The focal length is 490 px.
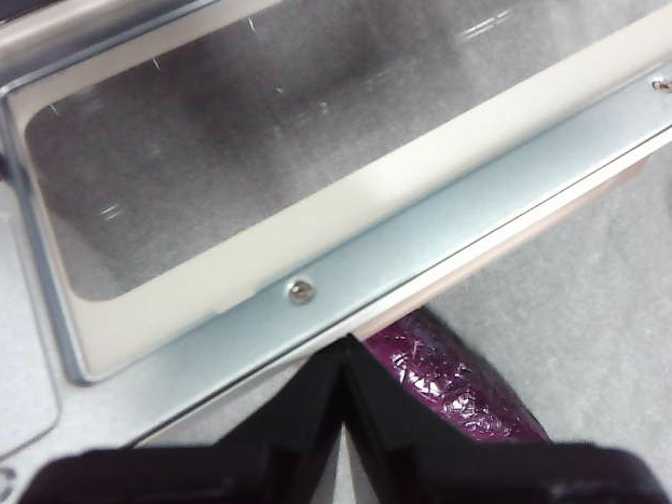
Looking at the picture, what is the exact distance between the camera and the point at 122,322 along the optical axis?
0.129m

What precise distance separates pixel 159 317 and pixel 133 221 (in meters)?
0.117

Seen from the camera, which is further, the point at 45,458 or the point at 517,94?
the point at 517,94

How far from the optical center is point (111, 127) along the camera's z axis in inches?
8.89

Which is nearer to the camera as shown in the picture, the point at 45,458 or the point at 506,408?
the point at 45,458

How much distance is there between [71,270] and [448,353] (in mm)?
180

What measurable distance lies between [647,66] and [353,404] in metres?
0.137

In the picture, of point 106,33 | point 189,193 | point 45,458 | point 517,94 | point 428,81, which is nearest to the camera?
point 45,458

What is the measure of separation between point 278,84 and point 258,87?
0.011 meters

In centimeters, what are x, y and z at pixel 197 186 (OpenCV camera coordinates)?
(-6.8, -3.2, 24.2)

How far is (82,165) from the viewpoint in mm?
222

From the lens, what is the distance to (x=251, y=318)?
0.120 meters

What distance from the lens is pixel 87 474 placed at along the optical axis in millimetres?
54

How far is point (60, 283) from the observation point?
0.451 feet

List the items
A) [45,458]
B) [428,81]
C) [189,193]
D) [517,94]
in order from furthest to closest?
[428,81] > [189,193] > [517,94] > [45,458]

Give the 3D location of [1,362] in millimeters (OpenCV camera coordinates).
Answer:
(-82, 27, 121)

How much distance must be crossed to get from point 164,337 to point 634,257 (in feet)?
0.927

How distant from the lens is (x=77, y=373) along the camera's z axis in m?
0.120

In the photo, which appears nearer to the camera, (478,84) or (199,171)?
(199,171)

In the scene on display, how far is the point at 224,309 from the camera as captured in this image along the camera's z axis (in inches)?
4.99

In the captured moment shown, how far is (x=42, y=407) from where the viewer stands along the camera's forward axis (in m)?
0.116

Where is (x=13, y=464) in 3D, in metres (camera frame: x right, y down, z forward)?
(-0.072, 0.048, 0.111)

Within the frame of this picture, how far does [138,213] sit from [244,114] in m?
0.072
